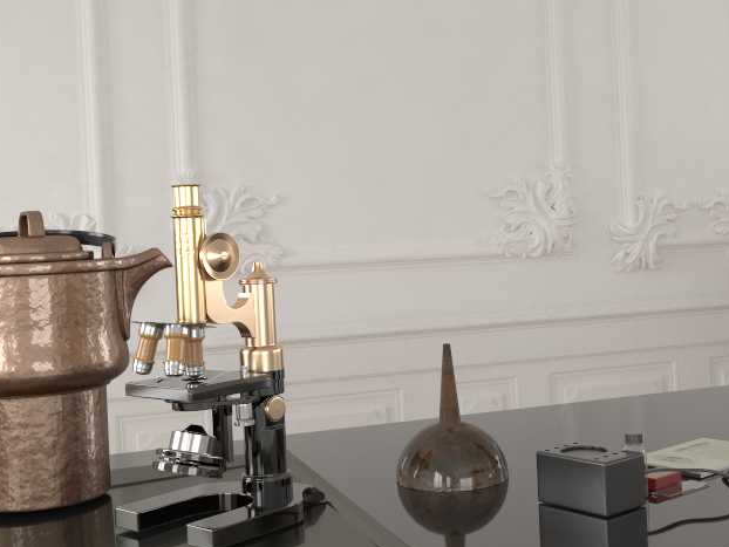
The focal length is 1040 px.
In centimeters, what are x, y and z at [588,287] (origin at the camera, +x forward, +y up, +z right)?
(401, -5, 88)

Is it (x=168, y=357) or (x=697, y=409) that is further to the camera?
(x=697, y=409)

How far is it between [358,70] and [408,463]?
286 centimetres

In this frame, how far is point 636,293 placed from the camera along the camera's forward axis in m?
4.08

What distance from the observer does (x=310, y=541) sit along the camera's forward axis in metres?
0.84

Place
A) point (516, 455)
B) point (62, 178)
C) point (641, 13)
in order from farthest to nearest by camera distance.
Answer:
point (641, 13) > point (62, 178) > point (516, 455)

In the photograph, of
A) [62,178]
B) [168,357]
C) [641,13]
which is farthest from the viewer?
[641,13]

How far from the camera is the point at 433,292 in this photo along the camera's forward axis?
381 cm

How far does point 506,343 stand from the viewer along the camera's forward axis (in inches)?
153

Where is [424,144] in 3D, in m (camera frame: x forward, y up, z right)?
(3.79, 0.47, 0.22)

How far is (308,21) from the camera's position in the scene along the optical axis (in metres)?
3.65

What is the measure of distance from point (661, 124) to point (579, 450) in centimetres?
342

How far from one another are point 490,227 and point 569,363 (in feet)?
2.02

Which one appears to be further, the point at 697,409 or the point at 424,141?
the point at 424,141

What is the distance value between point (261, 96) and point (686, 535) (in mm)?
2995

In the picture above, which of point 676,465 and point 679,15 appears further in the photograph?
point 679,15

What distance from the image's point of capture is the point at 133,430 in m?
3.51

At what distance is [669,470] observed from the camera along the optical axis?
0.90 m

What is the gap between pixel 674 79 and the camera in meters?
4.11

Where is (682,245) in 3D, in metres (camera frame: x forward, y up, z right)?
(4.10, 0.11, 1.28)

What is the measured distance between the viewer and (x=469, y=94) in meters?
3.84

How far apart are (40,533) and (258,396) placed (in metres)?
0.22

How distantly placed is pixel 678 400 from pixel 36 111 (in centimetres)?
259
